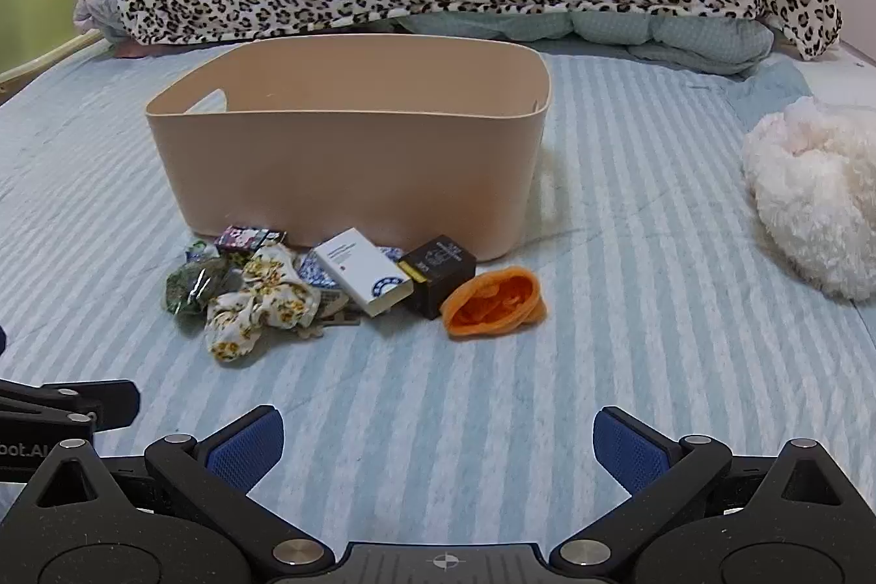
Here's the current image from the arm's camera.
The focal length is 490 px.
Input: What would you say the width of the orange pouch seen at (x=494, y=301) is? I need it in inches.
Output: Something like 1.5 inches.
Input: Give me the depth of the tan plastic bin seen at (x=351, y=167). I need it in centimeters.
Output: 28.8 centimeters, roughly.
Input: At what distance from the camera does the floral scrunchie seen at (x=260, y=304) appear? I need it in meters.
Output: About 0.270 meters from the camera.
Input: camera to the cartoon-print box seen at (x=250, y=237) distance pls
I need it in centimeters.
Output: That's 32.6 centimeters.
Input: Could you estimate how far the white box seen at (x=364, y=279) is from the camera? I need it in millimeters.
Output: It's 276 millimeters away.
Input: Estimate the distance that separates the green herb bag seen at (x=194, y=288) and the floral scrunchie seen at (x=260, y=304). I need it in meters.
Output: Best guess: 0.056 meters.
